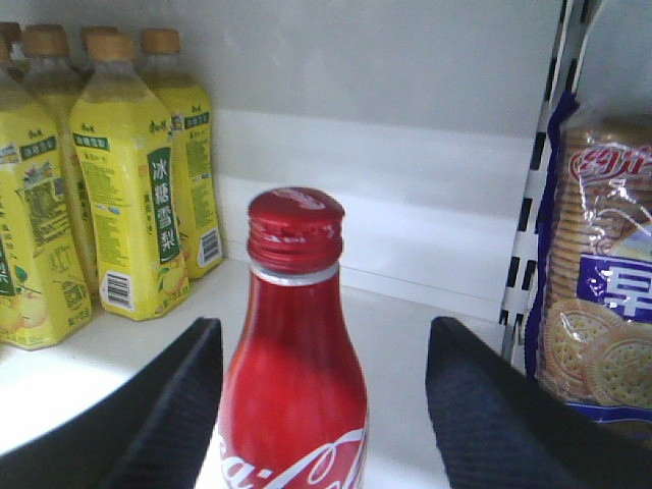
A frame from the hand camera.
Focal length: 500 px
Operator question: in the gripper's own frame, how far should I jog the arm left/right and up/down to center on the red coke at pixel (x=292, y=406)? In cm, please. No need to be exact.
left by 1, down by 3
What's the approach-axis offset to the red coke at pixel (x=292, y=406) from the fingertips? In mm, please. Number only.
21
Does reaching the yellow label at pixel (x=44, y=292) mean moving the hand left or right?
left
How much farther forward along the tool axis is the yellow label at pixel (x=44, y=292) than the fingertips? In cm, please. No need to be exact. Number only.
21
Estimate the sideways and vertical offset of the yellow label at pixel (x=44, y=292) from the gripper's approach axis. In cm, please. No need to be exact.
left by 20, down by 10
